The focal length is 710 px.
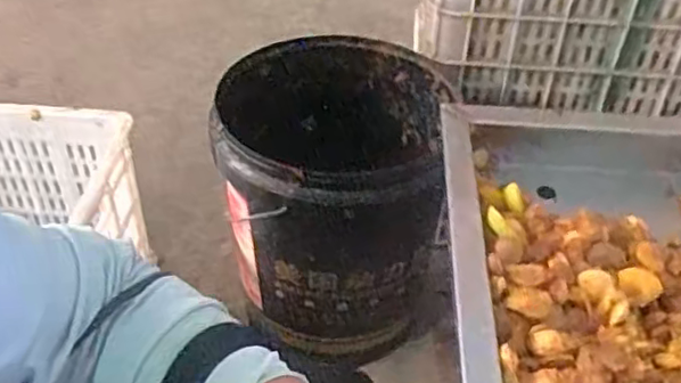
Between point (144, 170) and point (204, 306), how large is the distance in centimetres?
101.4

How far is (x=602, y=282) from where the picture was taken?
55.5cm

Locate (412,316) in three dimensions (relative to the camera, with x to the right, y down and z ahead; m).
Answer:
(0.097, 0.167, 0.957)

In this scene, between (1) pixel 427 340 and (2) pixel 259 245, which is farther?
(1) pixel 427 340

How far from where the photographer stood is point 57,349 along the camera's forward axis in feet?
1.01

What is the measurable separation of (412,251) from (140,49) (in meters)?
0.94

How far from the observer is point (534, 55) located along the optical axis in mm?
954

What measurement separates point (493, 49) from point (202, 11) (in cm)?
94.3

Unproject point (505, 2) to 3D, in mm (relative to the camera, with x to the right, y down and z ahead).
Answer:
(211, -241, 915)

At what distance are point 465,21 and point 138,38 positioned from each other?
0.92m

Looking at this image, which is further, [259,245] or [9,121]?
[9,121]

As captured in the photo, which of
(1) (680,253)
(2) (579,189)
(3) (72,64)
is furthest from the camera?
(3) (72,64)

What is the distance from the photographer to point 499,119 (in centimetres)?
71.2

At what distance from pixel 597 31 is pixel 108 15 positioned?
1181mm

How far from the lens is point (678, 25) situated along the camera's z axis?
90.5cm

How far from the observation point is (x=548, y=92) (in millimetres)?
990

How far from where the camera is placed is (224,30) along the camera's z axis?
168.7 cm

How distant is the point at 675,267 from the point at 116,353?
18.13 inches

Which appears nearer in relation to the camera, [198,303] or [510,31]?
[198,303]

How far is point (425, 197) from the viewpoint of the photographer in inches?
31.52

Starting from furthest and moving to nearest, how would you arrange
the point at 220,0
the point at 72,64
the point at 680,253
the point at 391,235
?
the point at 220,0, the point at 72,64, the point at 391,235, the point at 680,253

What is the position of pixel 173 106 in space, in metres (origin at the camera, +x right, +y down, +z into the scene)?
(-0.330, -0.168, 1.412)

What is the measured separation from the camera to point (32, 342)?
29.6cm
